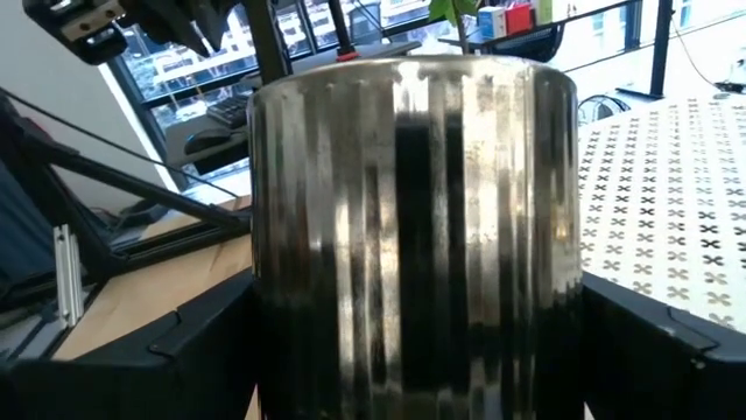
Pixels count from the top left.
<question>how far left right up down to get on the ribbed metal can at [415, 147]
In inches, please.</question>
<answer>The move is 0.2 in left and 1.7 in up.</answer>
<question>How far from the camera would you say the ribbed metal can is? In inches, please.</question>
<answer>It's roughly 2.5 in from the lens.</answer>
